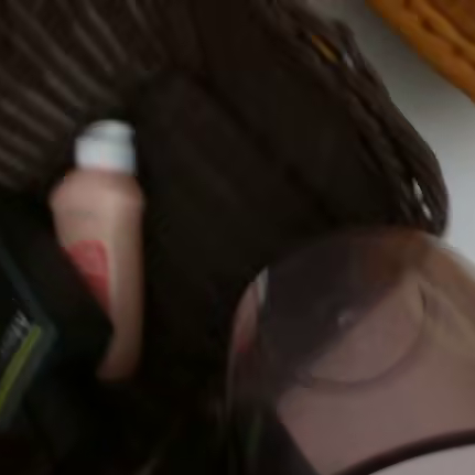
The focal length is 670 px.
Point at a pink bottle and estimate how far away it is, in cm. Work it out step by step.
Location: (101, 236)
Edge pixels: (84, 132), (127, 375)
Span in pixels = sqrt((127 - 84)**2 + (375 - 132)**2) = 247 px
True span ~ 11.3 cm
Distance = focal length * true span / span in pixels = 670 * 11.3 / 247 = 30.7 cm
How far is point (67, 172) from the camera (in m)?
0.338
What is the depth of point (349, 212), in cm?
28.7
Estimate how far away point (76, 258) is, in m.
0.302
